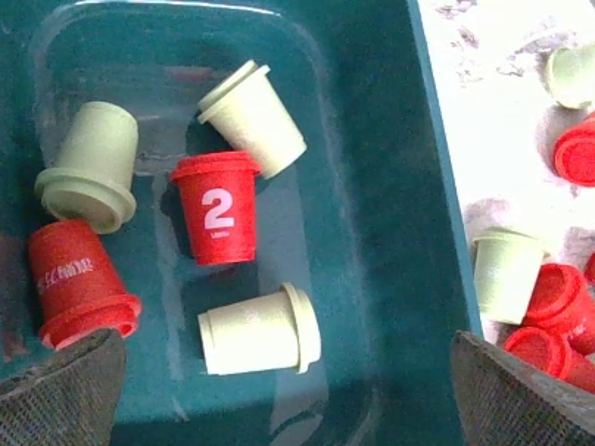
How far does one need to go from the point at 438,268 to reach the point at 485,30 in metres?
0.177

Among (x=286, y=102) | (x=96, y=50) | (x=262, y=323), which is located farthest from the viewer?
(x=286, y=102)

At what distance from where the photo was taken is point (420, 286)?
0.230 metres

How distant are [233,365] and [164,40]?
0.147 metres

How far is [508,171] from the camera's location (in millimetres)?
315

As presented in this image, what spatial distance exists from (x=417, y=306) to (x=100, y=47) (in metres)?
0.172

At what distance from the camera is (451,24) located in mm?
327

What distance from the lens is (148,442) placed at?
0.217 meters

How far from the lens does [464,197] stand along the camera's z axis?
300 mm

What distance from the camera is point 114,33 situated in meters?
0.254

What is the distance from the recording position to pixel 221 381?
232 millimetres

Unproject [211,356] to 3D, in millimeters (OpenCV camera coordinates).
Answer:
(-31, 48, 204)

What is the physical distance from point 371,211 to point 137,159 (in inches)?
4.07

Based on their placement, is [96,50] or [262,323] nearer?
[262,323]

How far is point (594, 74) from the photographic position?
316 millimetres

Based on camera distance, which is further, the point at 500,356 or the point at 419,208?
the point at 419,208

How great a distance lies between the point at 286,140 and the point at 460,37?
0.142 m

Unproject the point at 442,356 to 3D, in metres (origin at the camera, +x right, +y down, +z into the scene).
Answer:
(0.056, 0.051, 0.218)

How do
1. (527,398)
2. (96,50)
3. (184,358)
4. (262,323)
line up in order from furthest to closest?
(96,50) → (184,358) → (262,323) → (527,398)

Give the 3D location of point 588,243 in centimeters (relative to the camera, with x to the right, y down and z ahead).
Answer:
(16.2, 1.2, 32.2)

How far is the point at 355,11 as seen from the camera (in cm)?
25.9

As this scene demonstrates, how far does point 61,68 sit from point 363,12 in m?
0.129
